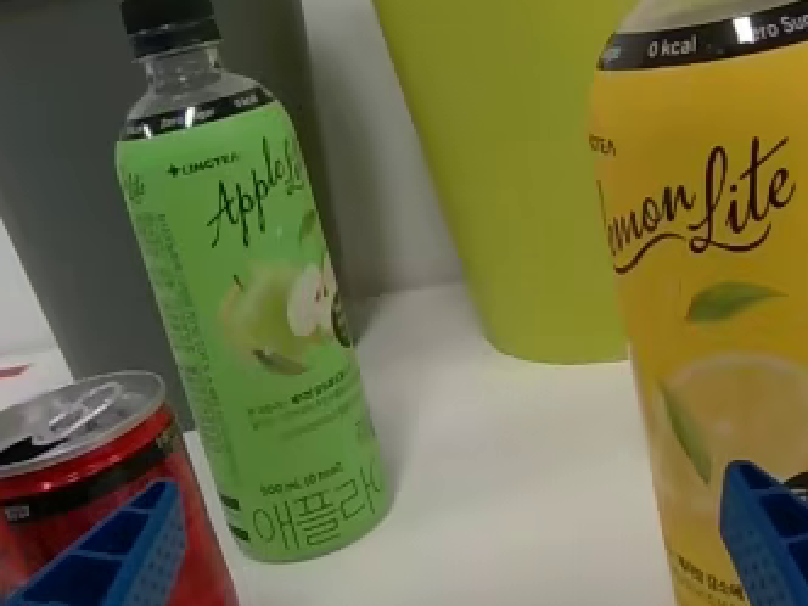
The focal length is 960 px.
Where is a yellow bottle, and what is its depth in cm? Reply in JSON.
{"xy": [772, 178], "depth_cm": 15.5}
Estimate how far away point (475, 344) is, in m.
0.522
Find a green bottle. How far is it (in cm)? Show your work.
Location: (220, 200)
Edges: (157, 294), (325, 247)
Apparent span = sqrt((325 - 157)^2 + (294 - 247)^2) = 174 px
True span: about 6.0 cm
Depth = focal length * true span / apparent span = 960 * 6.0 / 174 = 33.1 cm
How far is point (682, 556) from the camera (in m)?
0.193
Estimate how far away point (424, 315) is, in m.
0.587
